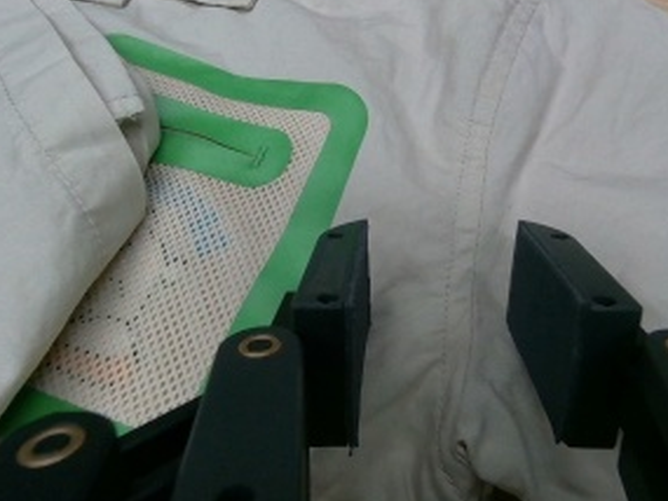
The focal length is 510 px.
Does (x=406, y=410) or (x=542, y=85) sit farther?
(x=542, y=85)

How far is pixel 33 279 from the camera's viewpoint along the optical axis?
103 mm

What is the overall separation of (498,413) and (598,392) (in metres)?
0.019

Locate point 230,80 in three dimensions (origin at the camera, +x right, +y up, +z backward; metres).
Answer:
(-0.028, 0.047, -0.145)

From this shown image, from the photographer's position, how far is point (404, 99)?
135 mm

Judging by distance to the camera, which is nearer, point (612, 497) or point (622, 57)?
point (612, 497)

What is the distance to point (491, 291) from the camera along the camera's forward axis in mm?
107

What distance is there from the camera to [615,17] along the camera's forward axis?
0.468 ft

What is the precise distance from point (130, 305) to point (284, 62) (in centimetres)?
7.9

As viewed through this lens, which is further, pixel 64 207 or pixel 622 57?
pixel 622 57

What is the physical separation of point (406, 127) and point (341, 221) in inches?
1.26

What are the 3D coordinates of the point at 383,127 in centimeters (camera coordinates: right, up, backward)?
(1.3, 3.2, -13.0)

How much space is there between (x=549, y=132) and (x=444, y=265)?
1.94 inches

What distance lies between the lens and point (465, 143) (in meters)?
0.127

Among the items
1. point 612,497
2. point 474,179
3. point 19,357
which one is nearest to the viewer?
point 612,497

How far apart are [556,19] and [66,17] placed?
0.142 meters

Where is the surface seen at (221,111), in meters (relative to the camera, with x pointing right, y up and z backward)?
(-0.030, 0.037, -0.139)

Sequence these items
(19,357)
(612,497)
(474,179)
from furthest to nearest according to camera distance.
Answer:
(474,179) > (19,357) > (612,497)

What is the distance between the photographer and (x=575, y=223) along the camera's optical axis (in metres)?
0.099

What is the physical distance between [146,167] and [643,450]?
11.9 cm

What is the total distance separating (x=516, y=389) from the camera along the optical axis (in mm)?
85

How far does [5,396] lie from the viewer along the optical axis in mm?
95

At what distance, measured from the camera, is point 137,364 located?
0.106m
